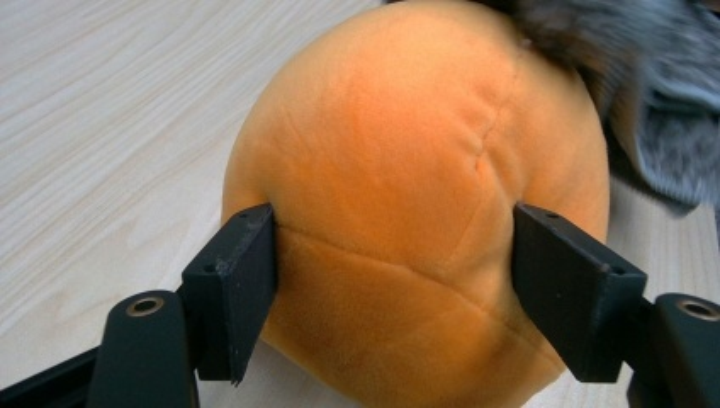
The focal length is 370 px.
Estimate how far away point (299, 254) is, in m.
0.089
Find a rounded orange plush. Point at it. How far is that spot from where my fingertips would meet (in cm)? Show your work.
Where the fingertips would meet: pixel (393, 225), depth ≈ 11.2 cm
Rounded orange plush: pixel (418, 126), depth ≈ 8.1 cm
Forward = object depth - fingertip depth = 8.1 - 11.2 = -3.1 cm
Right of the fingertips ≈ 0.3 cm
Down from the fingertips ≈ -2.4 cm
Straight-line distance = √(forward² + right² + down²) = √((-3.1)² + 0.3² + (-2.4)²) = 3.9 cm
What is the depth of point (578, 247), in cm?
6.9
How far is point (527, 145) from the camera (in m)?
0.087
